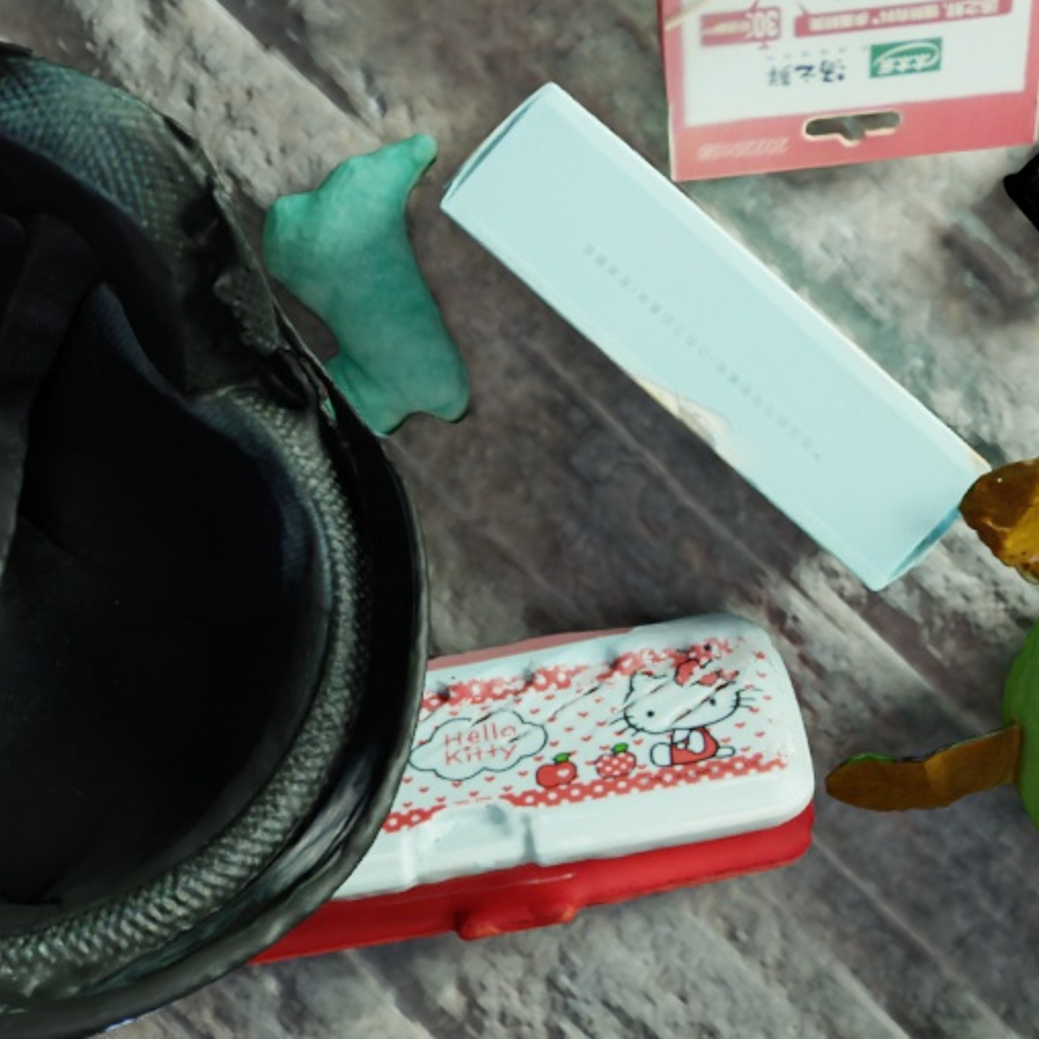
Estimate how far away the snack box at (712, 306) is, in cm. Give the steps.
Endpoints: (487, 136), (940, 537)
True size ≈ 18.3 cm
Size in pixels = √((940 − 487)² + (537 − 136)²) = 605 px
Focal length ≈ 1880 px
Depth = focal length × true size ÷ size in pixels = 1880 × 18.3 ÷ 605 = 56.9 cm
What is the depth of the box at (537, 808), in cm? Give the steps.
Endpoints: (258, 957), (809, 846)
True size ≈ 17.2 cm
Size in pixels = √((809 − 258)² + (957 − 846)²) = 562 px
Depth = focal length × true size ÷ size in pixels = 1880 × 17.2 ÷ 562 = 57.5 cm
